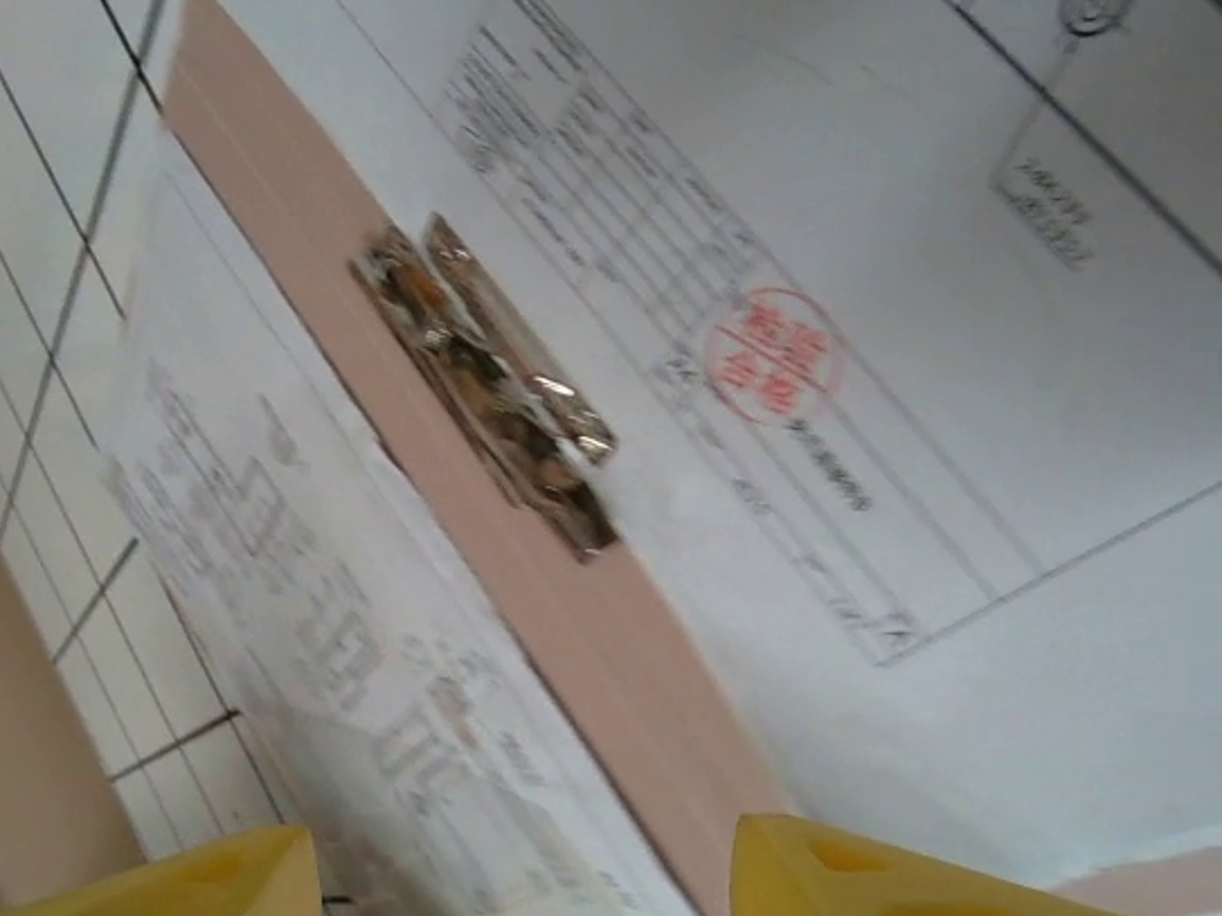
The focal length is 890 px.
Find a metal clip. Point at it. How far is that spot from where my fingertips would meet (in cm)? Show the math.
Where the fingertips would meet: at (520, 868), depth ≈ 9.3 cm
Metal clip: at (525, 417), depth ≈ 21.1 cm
Ahead = object depth − fingertip depth = 21.1 − 9.3 = 11.8 cm
Right of the fingertips ≈ 0.4 cm
Down from the fingertips ≈ -6.4 cm
Total distance = √(ahead² + right² + down²) = √(11.8² + 0.4² + (-6.4)²) = 13.4 cm
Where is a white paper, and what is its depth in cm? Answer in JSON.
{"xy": [453, 800], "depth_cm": 30.0}
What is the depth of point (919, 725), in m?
0.17
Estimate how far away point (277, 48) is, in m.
0.23
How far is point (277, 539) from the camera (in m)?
0.33
